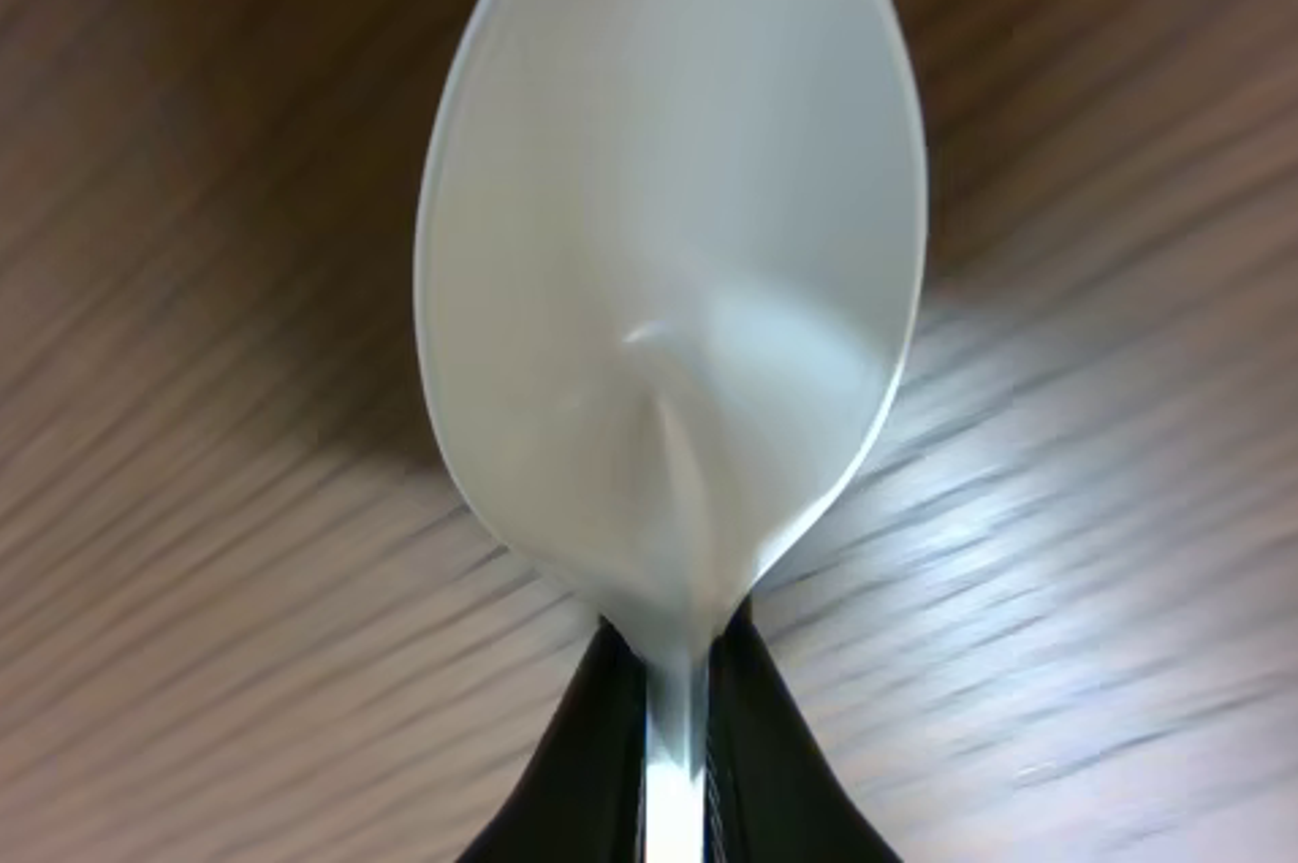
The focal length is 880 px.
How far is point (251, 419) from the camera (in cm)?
8.7
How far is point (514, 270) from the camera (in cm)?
7.4
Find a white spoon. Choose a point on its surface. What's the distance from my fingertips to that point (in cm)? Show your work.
Where the fingertips would meet: at (655, 694), depth ≈ 9.5 cm
White spoon: at (674, 210), depth ≈ 7.1 cm
Forward = object depth − fingertip depth = 7.1 − 9.5 = -2.4 cm
Right of the fingertips ≈ 0.2 cm
Down from the fingertips ≈ -4.8 cm
Distance = √(forward² + right² + down²) = √((-2.4)² + 0.2² + (-4.8)²) = 5.4 cm
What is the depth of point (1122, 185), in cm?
6.9
